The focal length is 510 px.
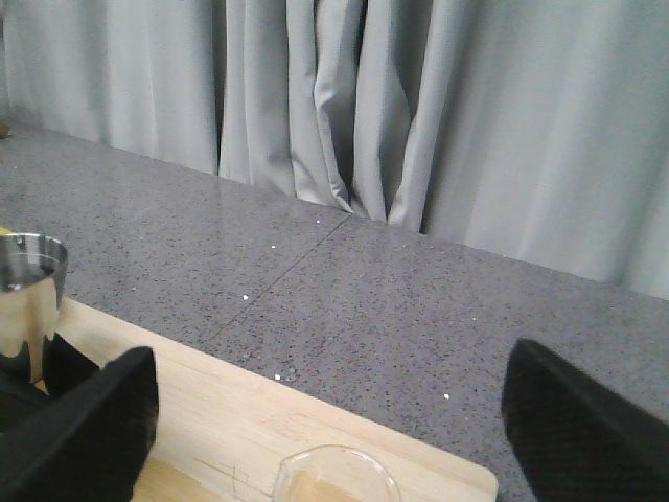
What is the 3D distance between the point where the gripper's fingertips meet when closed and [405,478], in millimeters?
186

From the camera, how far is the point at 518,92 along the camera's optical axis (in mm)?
535

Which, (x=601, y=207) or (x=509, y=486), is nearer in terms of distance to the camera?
(x=509, y=486)

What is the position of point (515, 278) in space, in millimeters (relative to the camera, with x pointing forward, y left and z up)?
(529, -182, -40)

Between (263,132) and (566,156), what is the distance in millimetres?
344

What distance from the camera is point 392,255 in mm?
543

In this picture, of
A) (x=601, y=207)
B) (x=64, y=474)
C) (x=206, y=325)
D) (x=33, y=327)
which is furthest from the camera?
(x=601, y=207)

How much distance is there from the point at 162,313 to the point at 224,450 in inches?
6.44

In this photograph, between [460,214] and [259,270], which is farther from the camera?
[460,214]

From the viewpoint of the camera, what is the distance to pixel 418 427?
13.04 inches

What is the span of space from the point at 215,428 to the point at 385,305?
0.204 m

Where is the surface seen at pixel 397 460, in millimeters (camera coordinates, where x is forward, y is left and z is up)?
(283, -33, -121)

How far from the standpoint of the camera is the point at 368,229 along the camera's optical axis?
0.595 meters

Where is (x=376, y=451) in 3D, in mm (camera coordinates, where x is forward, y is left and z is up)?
(287, -21, -118)

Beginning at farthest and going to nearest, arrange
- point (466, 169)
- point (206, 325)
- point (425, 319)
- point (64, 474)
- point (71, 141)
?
point (71, 141) → point (466, 169) → point (425, 319) → point (206, 325) → point (64, 474)

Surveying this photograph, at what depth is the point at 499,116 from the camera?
0.556 meters

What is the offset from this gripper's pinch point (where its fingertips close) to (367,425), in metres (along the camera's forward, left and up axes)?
(0.186, -0.016, -0.078)

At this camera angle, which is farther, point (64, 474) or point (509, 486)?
point (509, 486)

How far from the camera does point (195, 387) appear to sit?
0.316 meters

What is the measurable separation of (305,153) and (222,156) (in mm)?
133

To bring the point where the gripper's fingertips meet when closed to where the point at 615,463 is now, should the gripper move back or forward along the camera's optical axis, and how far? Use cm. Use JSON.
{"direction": "back", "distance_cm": 4.0}

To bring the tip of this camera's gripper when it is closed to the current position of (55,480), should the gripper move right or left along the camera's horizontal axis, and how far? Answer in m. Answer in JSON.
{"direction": "left", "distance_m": 0.041}

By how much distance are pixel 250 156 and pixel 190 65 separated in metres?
0.134

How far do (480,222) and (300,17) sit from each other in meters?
0.303

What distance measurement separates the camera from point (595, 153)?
501 millimetres

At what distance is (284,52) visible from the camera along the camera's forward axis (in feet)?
1.975

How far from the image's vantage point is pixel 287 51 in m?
0.602
